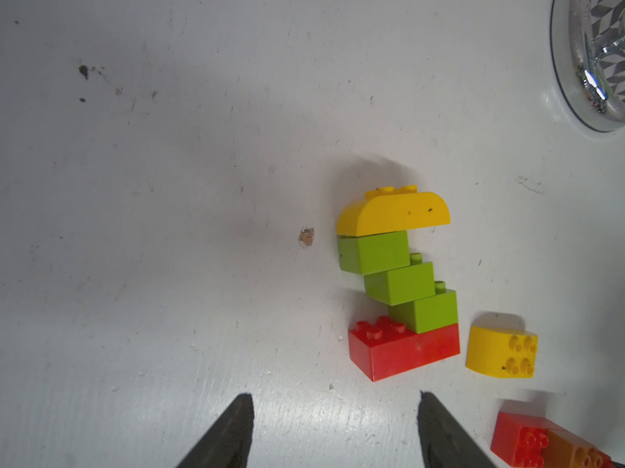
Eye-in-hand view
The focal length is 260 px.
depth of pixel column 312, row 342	17 cm
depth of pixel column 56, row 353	13 cm
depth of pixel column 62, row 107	13 cm
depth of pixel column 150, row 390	14 cm
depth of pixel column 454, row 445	6 cm
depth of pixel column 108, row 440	13 cm
